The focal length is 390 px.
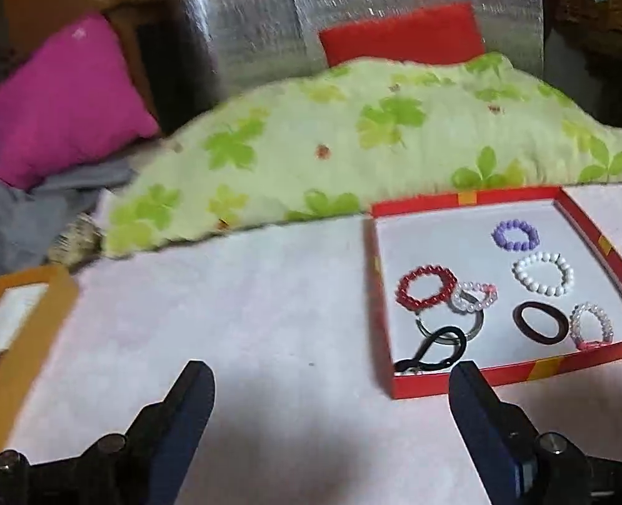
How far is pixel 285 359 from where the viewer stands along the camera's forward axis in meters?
0.342

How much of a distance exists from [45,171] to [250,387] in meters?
0.669

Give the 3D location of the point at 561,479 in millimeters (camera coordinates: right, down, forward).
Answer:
(51, 47, 56)

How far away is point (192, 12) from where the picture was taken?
2.926 ft

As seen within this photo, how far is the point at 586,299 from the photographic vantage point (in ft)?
1.017

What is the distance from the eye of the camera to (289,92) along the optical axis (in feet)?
1.975

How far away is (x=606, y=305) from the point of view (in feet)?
0.972

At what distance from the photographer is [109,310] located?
45.8cm

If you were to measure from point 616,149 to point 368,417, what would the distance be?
0.553 meters

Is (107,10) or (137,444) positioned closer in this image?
(137,444)

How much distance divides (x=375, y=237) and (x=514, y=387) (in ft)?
0.743

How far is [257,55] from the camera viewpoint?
3.188ft

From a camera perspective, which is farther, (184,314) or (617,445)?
(184,314)

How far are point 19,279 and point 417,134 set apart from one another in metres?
0.656

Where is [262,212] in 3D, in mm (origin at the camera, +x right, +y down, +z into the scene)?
(-67, -55, 521)

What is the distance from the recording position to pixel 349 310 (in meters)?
0.380

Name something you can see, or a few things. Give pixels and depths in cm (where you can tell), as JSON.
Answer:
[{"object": "magenta pillow", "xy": [65, 101], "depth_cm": 64.2}, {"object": "white bead bracelet", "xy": [544, 272]}, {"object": "key ring", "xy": [430, 351]}, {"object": "purple bead bracelet", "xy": [515, 236]}, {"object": "dark hair band", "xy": [539, 322]}, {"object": "green-leaf quilt", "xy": [365, 151], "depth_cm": 49.6}]

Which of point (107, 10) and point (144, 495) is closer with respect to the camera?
point (144, 495)
